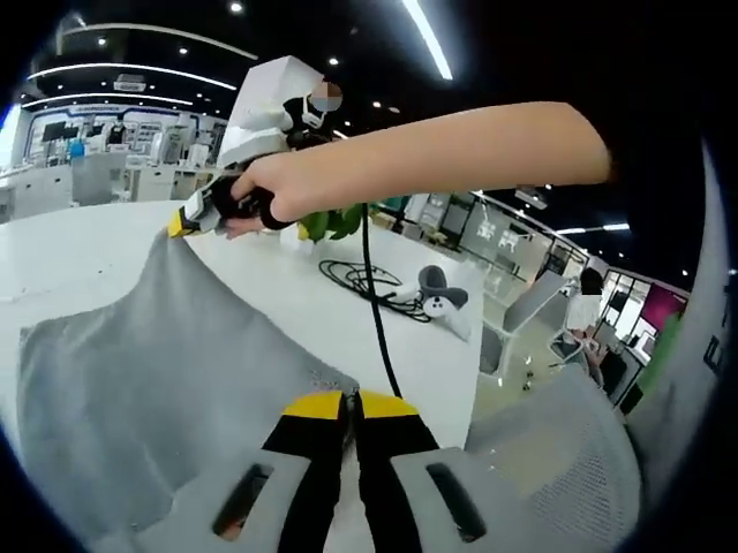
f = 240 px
Tell me by how much the surface at (566, 245) is farther from the camera than the surface at (434, 331). Measure in inches. Reply in plain English.
The depth of the surface at (566, 245) minus the depth of the surface at (434, 331) comes out to 145.8 inches.
For this image, is the camera closer to the surface at (255, 277) or not, when compared with the surface at (439, 227)? Write 1 for yes and 0 for no.
1
Is it the surface at (388, 301) or the surface at (223, 279) that's farther from the camera? Reply in plain English.
Of the two, the surface at (388, 301) and the surface at (223, 279), the farther is the surface at (388, 301).
Please report the distance between the lens and the surface at (205, 104). Measure in inches. Reply in plain English.
The z-distance from the camera to the surface at (205, 104) is 147.2 inches.
Please determine how far apart the surface at (434, 331) and the surface at (388, 301) are. Measure in inches. Reply in plain English.
The real-world distance between the surface at (434, 331) and the surface at (388, 301) is approximately 4.9 inches.
I need the actual distance from the surface at (205, 104) to the surface at (566, 245), not the on-screen one. Measure in inches. Reply in plain English.
distance from the surface at (205, 104) to the surface at (566, 245) is roughly 361.0 inches
